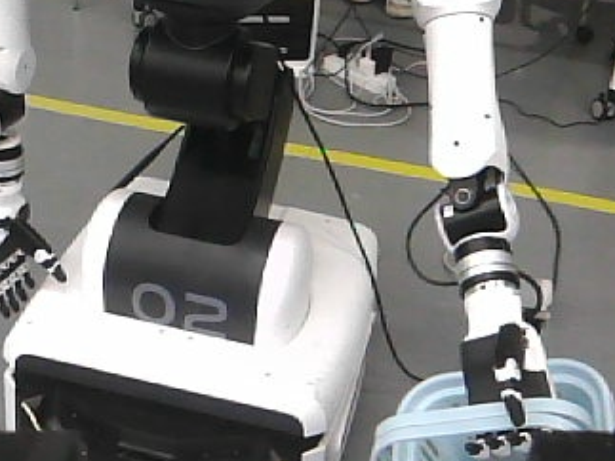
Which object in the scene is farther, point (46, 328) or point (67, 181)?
point (67, 181)

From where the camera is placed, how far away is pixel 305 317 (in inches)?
49.90

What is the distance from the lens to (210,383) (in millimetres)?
1184

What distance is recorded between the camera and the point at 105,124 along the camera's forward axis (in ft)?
7.525

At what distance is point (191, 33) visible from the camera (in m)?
1.045

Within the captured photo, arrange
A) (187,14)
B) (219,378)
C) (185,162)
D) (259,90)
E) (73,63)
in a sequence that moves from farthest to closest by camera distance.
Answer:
(73,63) → (185,162) → (219,378) → (259,90) → (187,14)

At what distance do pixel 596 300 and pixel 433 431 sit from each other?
1156 mm

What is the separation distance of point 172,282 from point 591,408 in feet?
1.774

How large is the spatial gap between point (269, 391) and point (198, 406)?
0.094 meters

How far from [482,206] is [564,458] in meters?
0.847

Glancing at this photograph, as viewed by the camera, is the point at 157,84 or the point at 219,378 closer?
the point at 157,84

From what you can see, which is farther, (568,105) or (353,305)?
(568,105)

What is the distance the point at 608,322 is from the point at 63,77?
1502 mm

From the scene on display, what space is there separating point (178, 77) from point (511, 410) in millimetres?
518

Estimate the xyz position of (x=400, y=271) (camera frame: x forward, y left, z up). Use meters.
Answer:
(1.930, -0.192, -0.085)

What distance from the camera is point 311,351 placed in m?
1.235

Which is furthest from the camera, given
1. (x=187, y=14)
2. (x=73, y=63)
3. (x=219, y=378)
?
(x=73, y=63)

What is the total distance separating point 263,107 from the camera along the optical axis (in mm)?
1126

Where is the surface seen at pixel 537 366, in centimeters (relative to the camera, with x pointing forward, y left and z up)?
(86.1, -21.1, -12.5)

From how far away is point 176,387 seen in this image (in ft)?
3.882

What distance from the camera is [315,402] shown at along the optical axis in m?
1.174

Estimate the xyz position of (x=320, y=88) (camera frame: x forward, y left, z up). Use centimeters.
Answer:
(259.9, -3.7, 39.2)

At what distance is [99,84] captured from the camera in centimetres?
246.5
